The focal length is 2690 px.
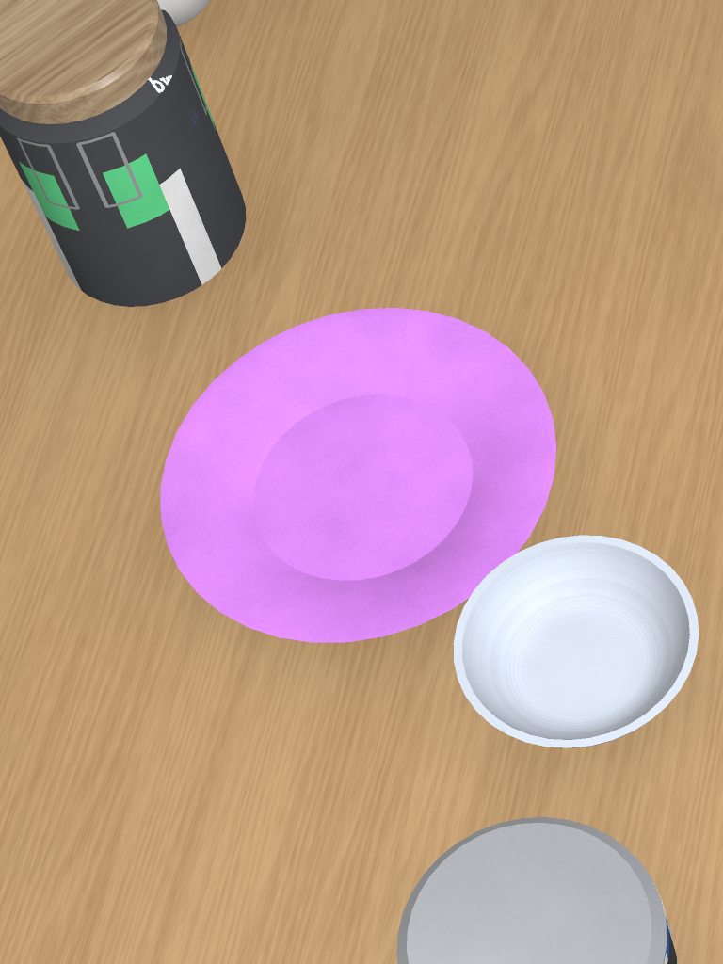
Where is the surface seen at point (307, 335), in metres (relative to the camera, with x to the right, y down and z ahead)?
(-0.020, -0.055, 1.014)

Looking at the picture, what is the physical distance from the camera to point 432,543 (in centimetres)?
96.0

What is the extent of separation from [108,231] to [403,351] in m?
0.121

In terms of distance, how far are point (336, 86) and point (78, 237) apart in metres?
0.145

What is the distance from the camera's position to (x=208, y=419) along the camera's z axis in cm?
100.3

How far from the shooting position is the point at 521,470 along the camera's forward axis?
0.960 meters

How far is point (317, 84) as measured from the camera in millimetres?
1108

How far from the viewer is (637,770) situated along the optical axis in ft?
2.937

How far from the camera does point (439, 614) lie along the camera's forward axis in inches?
36.60

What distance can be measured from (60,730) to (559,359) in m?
0.229

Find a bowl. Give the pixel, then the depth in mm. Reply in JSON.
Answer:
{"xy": [575, 641], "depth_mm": 924}

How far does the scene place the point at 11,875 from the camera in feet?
3.036

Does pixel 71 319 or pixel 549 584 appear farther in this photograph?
pixel 71 319

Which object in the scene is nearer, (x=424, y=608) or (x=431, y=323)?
(x=424, y=608)

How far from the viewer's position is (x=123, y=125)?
974 mm

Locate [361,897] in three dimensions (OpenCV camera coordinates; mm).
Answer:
(0, 138, 891)

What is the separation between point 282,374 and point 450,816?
0.197 m

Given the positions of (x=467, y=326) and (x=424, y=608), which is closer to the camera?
(x=424, y=608)
